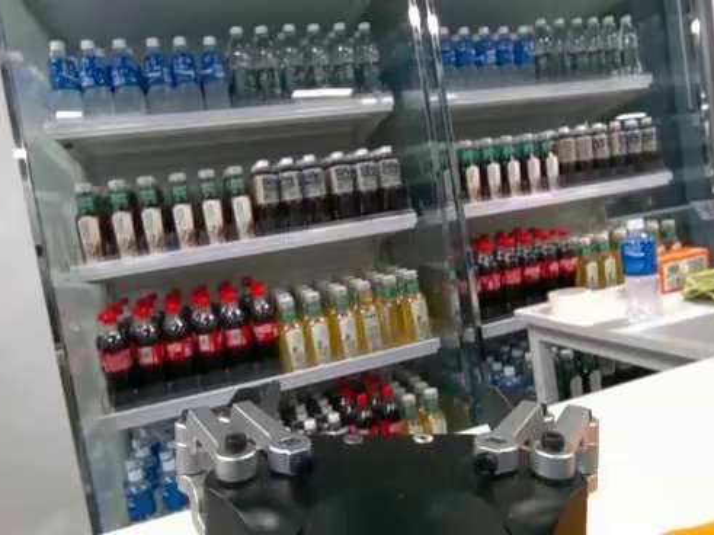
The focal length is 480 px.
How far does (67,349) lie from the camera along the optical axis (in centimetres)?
100.0

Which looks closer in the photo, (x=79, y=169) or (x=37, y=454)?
(x=79, y=169)

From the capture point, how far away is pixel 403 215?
1341 mm

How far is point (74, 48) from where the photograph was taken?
1.234 meters

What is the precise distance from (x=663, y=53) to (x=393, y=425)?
1535 mm

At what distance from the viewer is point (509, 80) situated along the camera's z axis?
150.7 cm

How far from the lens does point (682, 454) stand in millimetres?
466

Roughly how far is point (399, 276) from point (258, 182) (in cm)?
46.3

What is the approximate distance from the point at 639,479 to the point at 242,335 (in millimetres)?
930

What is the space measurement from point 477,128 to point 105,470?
147.8 cm

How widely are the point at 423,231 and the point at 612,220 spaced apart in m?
0.873

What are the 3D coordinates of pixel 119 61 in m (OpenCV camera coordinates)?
(-0.582, -0.503, 1.166)

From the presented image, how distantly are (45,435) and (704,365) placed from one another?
180.5 cm

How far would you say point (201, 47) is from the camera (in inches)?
52.01

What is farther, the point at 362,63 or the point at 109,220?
the point at 362,63

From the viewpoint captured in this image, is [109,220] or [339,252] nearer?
[109,220]

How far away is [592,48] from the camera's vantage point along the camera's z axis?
157.5 centimetres

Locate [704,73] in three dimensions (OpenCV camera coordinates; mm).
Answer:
(1117, -623, 1557)

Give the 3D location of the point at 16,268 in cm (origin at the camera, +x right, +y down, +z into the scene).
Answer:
(-109.7, 0.3, 151.5)

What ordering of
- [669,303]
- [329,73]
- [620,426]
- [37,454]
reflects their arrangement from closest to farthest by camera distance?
[620,426] < [669,303] < [329,73] < [37,454]

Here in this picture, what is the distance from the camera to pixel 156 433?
1.334 metres

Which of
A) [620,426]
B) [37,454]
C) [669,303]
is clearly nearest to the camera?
[620,426]

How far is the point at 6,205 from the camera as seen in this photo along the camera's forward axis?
4.918 feet
